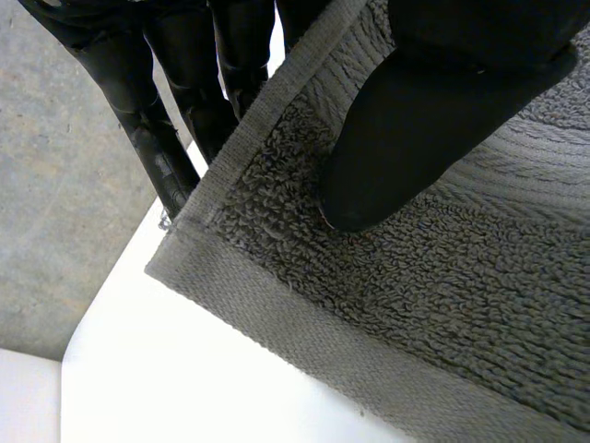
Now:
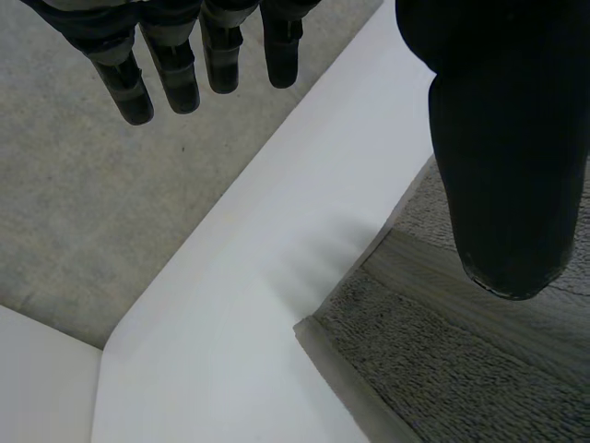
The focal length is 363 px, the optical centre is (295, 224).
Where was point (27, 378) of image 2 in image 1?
out of view
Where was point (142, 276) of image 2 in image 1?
[94, 273]
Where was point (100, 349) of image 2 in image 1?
[59, 360]
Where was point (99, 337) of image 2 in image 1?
[54, 348]
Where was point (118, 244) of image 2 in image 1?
[60, 241]
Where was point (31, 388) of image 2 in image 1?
out of view
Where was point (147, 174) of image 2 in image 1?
[82, 158]
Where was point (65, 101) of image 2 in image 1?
out of view
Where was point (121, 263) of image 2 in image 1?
[67, 262]
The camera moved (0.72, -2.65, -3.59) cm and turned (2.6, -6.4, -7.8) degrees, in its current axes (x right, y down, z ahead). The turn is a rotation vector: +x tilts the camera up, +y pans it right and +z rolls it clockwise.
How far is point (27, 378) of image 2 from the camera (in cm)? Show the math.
Same point in image 1: out of view, so can't triangulate
Depth ~ 45.6 cm
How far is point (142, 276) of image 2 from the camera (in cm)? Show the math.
Same point in image 1: (94, 273)
Lens distortion: small
Without the rotation = (94, 273) rotated by (-2.6, 6.4, 7.8) degrees = (138, 263)
Disparity in y = 263 - 276 = -13 px
Pixels from centre = 263 - 224 = 39 px
Depth = (focal length * move down - pixels from centre * move ahead) / disparity = (363 * (-2.65) - 39 * (-3.59)) / (-13) = (-961.95 - (-140.01)) / (-13) = -821.94 / (-13) = 63.2 cm
